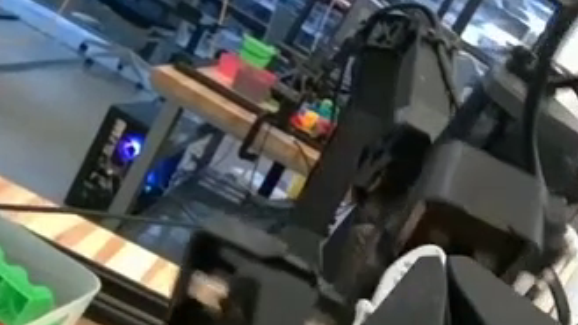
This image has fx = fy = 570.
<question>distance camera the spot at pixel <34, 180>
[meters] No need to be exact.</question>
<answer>about 2.78 meters</answer>
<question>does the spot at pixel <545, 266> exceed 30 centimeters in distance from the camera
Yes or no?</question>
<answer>no</answer>
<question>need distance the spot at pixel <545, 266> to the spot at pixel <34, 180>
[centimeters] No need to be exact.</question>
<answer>about 285 centimeters</answer>
